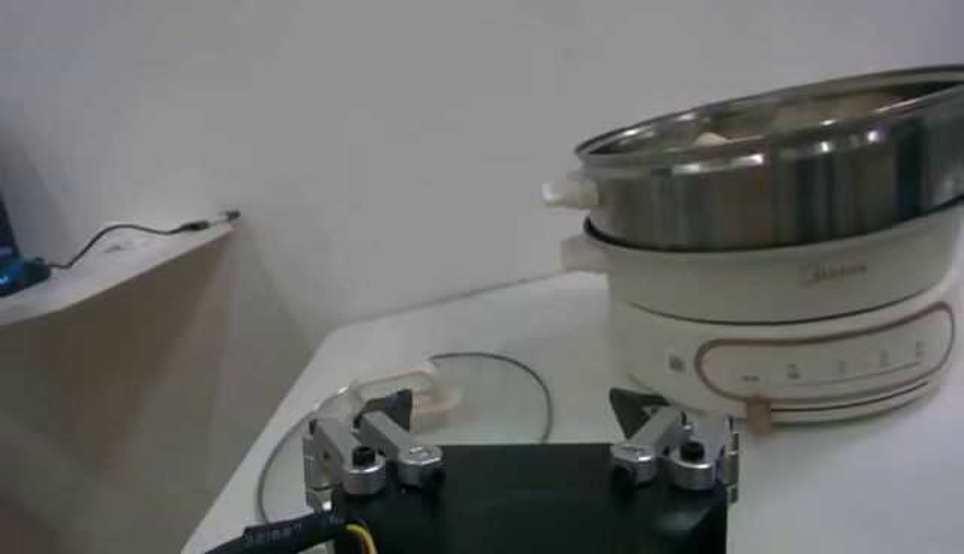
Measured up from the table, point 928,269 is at 11 cm.
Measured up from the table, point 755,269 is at 13 cm.
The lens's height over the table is 27 cm.
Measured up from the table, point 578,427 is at 0 cm.
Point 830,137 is 21 cm above the table.
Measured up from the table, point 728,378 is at 5 cm.
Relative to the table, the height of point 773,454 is 0 cm.
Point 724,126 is 20 cm above the table.
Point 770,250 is 15 cm above the table.
